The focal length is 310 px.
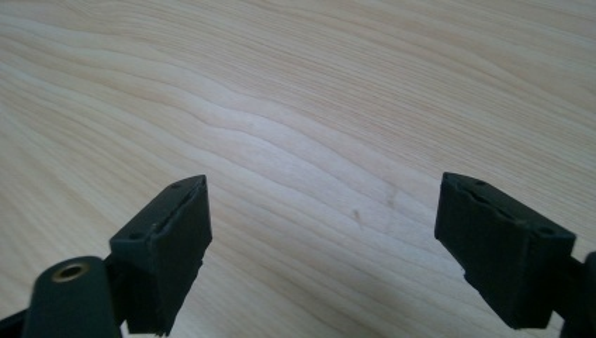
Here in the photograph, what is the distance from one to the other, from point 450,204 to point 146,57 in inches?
8.05

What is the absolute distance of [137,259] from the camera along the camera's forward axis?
63 mm

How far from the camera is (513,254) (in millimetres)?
67

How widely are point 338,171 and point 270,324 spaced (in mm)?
76

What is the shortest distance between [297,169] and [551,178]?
124mm

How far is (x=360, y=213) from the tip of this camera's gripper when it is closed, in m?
0.04

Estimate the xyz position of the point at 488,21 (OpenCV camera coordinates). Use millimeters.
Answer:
(129, -99, 205)

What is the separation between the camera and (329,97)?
0.587 ft

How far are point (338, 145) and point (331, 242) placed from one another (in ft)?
0.17

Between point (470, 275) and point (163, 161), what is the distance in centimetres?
14.6

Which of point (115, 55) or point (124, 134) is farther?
point (115, 55)

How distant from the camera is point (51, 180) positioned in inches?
6.27

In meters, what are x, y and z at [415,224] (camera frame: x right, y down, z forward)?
(0.054, 0.026, 0.139)

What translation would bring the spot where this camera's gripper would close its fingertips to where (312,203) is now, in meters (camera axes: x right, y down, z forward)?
(-0.002, 0.010, 0.034)

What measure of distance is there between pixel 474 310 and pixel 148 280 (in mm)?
122

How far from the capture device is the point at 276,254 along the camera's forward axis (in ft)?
0.45

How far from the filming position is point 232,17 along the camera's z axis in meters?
0.22

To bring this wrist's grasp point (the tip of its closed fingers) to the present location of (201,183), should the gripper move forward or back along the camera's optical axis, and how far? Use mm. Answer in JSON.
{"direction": "back", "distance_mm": 22}

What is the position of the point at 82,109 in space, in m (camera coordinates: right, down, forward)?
(-0.130, -0.036, 0.184)

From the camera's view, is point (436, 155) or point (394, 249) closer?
point (394, 249)

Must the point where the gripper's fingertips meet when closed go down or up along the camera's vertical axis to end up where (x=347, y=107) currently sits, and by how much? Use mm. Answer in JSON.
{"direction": "up", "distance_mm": 41}

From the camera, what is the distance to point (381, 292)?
0.13 m

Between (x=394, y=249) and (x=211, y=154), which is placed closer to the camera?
(x=394, y=249)

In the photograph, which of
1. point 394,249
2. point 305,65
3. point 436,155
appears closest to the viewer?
point 394,249

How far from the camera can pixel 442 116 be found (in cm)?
16.9

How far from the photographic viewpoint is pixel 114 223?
146mm

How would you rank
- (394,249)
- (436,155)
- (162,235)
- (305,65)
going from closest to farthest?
(162,235) < (394,249) < (436,155) < (305,65)
